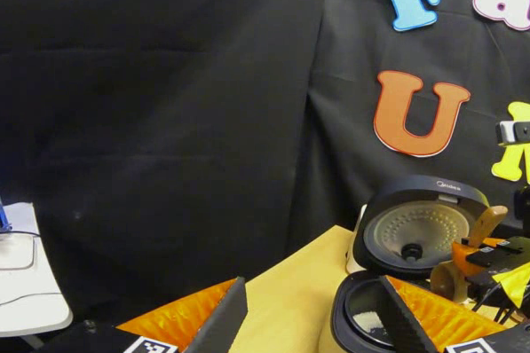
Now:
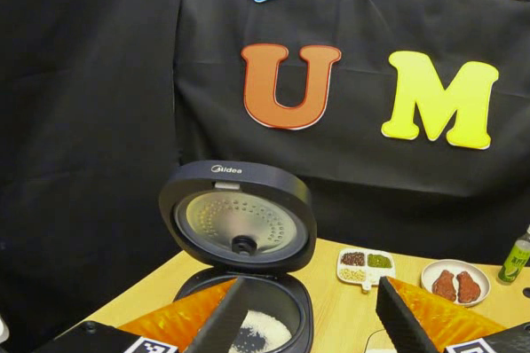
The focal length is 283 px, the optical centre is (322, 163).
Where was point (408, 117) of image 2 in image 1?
[515, 161]
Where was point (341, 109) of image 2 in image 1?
[460, 145]
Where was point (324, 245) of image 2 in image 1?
hidden
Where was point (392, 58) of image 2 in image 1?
[511, 107]
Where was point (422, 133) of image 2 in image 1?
[523, 177]
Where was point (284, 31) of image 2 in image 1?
[419, 63]
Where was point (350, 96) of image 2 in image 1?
[469, 134]
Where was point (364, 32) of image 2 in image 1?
[490, 78]
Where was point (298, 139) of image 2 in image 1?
[417, 165]
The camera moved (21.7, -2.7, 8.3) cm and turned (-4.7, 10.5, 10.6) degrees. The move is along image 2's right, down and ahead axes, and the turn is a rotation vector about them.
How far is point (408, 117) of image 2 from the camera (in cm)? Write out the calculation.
Match in image 1: (515, 161)
Lens distortion: too large to triangulate
Estimated depth ≈ 78.3 cm
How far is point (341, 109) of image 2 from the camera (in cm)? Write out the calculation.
Match in image 1: (460, 145)
Lens distortion: too large to triangulate
Estimated depth ≈ 82.1 cm
